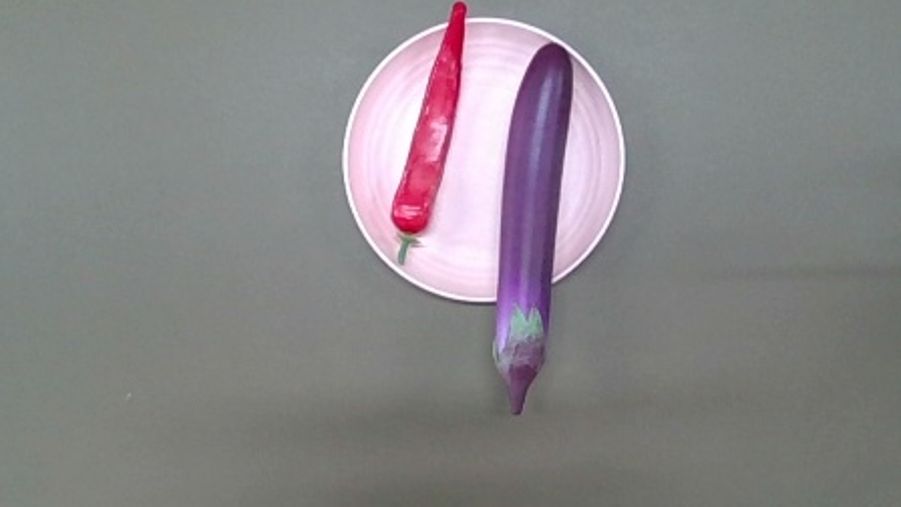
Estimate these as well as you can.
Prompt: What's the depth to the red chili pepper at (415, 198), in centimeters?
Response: 54.6 centimeters

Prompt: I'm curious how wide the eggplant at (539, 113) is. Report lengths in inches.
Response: 1.5 inches

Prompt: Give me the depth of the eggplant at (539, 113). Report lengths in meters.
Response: 0.512 meters

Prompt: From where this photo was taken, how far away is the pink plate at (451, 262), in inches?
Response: 22.5 inches

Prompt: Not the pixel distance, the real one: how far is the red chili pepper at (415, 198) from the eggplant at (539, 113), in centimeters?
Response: 10.4 centimeters

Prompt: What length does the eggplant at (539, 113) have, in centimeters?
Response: 24.8 centimeters

